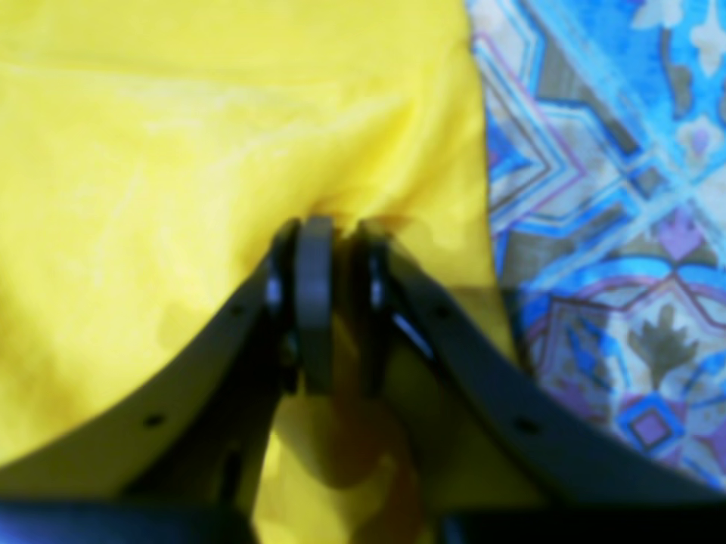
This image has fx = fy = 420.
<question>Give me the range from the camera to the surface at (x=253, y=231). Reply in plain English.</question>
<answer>From the viewpoint of this photo, the surface at (x=253, y=231) is 12.0 centimeters away.</answer>
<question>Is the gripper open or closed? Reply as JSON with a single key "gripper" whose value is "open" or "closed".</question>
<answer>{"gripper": "closed"}</answer>
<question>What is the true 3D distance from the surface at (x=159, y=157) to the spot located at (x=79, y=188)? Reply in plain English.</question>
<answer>The distance from the surface at (x=159, y=157) to the spot located at (x=79, y=188) is 2.8 centimeters.</answer>
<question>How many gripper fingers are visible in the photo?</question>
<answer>There are two gripper fingers visible.</answer>
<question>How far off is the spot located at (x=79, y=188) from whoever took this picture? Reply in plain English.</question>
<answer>The camera is separated from the spot located at (x=79, y=188) by 12.2 centimeters.</answer>
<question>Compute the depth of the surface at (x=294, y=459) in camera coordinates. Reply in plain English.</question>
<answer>The picture puts the surface at (x=294, y=459) at a depth of 11.0 centimeters.</answer>
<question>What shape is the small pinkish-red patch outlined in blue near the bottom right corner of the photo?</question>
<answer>A diamond</answer>
